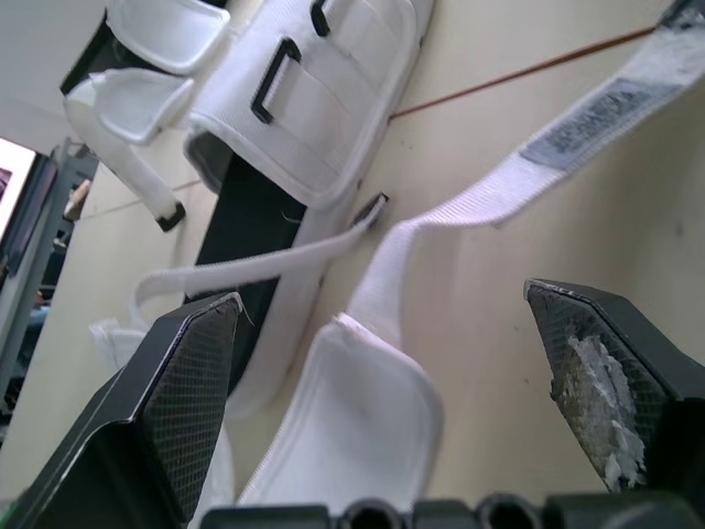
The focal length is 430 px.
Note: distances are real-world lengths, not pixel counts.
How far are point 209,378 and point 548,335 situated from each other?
0.072 metres

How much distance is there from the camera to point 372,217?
197mm

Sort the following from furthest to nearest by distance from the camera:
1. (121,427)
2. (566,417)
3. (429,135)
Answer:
(429,135)
(566,417)
(121,427)

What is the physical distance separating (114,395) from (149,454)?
10mm

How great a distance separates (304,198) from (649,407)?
6.34 inches

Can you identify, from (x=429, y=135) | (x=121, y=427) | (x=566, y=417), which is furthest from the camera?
(x=429, y=135)

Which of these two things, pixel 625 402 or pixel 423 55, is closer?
pixel 625 402

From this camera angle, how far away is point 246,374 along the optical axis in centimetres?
19.4

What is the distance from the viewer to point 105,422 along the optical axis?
57 mm

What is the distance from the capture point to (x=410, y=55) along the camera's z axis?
217 millimetres

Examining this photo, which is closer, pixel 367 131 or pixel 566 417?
pixel 566 417

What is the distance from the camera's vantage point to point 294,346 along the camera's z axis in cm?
20.5

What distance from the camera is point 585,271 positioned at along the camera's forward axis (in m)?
0.125

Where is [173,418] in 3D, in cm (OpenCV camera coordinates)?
(-2.8, 2.4, 6.6)

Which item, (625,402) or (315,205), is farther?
(315,205)

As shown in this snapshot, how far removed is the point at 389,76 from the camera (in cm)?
21.3

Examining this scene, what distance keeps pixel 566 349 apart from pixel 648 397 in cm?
2.4

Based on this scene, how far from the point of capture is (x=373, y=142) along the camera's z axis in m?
0.212

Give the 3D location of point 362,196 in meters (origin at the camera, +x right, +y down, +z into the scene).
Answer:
(0.004, -0.034, 0.212)

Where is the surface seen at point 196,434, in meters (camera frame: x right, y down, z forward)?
(-0.027, 0.029, 0.074)

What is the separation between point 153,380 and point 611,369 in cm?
7.2

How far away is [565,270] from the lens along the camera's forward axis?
0.129 m
